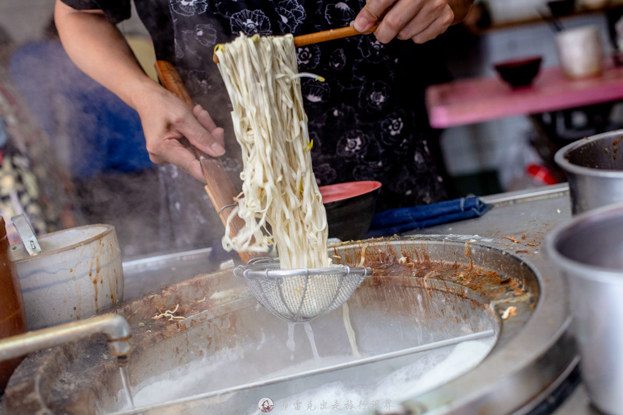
Which one is closer to the lens, the wooden chopsticks at pixel column 323, row 37 or the blue cloth at pixel column 424, row 215, in this image?
(1) the wooden chopsticks (2) the blue cloth
1
Which one is closer to the lens, the surface at column 349, row 160 or the white noodles at pixel column 272, row 153, in this image?
(1) the surface at column 349, row 160 (2) the white noodles at pixel column 272, row 153
2
Which one is closer to the lens, the surface at column 608, row 320 or the surface at column 98, row 286, in this image?
(1) the surface at column 608, row 320 (2) the surface at column 98, row 286
1
Estimate the distance from the camera to the stainless steel noodle basket at pixel column 299, row 287.
(1) 1408 mm (2) 773 mm
2
Estimate the distance from the camera to the white ceramic pot at pixel column 69, row 275.
(1) 758 mm (2) 479 mm (3) 302 mm (4) 191 mm
1
